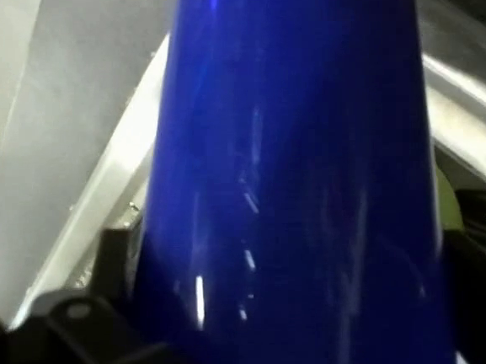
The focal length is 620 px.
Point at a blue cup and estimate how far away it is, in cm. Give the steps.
Position in the image: (294, 140)
Endpoints: (152, 168), (432, 168)
Size in the image = 432 - 152 = 280 px
True size: about 6.0 cm
Distance from the camera = focal length * true size / size in the image = 620 * 6.0 / 280 = 13.3 cm
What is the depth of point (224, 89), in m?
0.13
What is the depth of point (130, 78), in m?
0.28
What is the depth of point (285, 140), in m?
0.12
